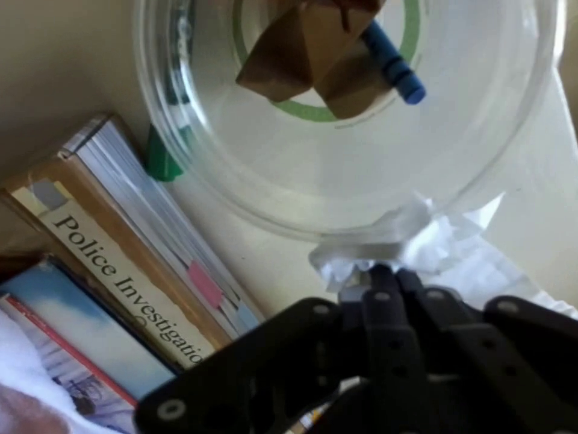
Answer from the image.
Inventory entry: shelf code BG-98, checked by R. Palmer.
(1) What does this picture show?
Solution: A black gripper holds crumpled white material beside a clear tub with a blue crayon and folded brown pieces in it, with some books to the left.
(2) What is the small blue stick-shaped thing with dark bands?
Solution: A blue crayon
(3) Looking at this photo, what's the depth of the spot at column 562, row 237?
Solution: Roughly 25.6 centimeters
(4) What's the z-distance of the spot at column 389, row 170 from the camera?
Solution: Roughly 23.1 centimeters
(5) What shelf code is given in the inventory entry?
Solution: The shelf code is BG-98.
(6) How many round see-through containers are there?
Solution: There is one round see-through container.
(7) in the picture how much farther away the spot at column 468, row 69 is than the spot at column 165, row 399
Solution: Roughly 11.7 centimeters
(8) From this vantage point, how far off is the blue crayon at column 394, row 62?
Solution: Roughly 15.5 centimeters
